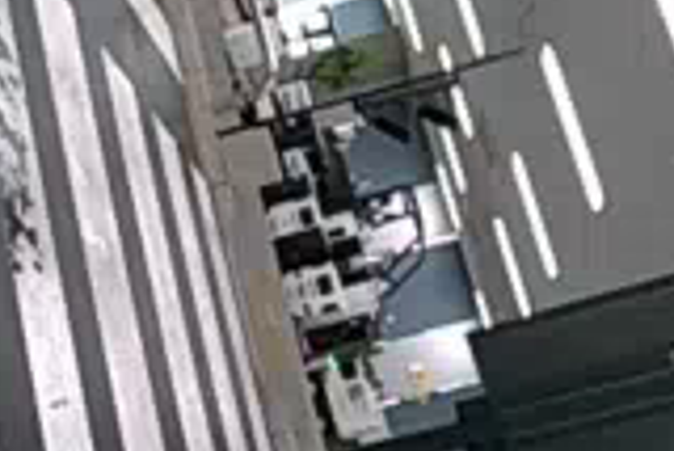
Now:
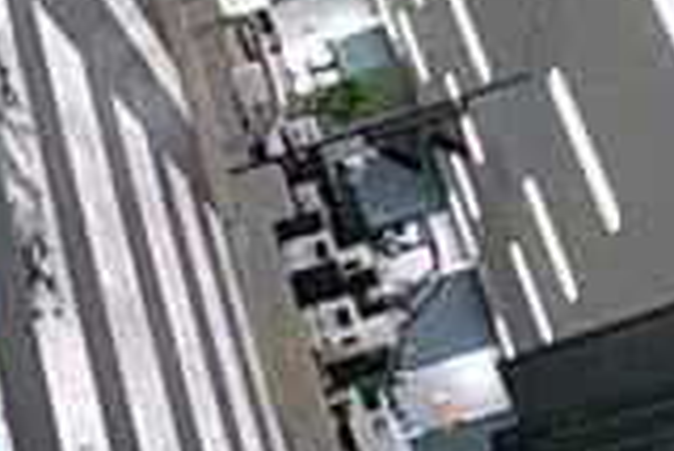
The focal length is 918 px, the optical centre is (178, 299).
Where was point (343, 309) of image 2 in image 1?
[325, 277]
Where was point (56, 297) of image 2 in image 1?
[37, 251]
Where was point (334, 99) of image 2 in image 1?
[327, 65]
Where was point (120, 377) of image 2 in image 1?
[98, 333]
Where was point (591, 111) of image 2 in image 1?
[580, 89]
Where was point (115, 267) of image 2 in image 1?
[98, 224]
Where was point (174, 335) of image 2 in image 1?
[155, 294]
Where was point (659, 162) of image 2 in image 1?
[645, 143]
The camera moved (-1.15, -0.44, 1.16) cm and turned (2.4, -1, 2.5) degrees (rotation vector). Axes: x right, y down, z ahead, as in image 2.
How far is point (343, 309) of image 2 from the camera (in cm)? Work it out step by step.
Same point in image 1: (325, 277)
Lens distortion: small
With the camera's turn undone = (325, 277) rotated by (-2.4, 1, -2.5) degrees = (341, 309)
Shift in x = 341 - 343 = -2 px, too small to triangulate
Estimated depth: about 865.5 cm
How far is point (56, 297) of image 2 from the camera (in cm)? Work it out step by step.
Same point in image 1: (37, 251)
Lens distortion: small
With the camera's turn undone = (37, 251) rotated by (-2.4, 1, -2.5) degrees = (52, 295)
Shift in x = 52 - 56 = -4 px, too small to triangulate
Estimated depth: about 304.7 cm
